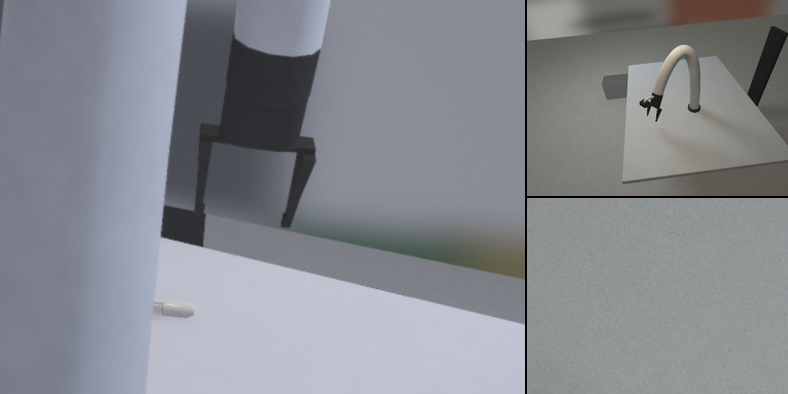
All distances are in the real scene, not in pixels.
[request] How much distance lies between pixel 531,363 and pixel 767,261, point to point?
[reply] 6.8 inches
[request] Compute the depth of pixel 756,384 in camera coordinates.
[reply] 8.2 inches
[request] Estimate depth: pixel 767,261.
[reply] 8.9 inches
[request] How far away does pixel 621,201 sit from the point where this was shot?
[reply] 9.4 inches
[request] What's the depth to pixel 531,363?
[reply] 8.5 inches
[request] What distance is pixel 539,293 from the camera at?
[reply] 8.9 inches
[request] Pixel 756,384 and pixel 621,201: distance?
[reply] 6.1 inches
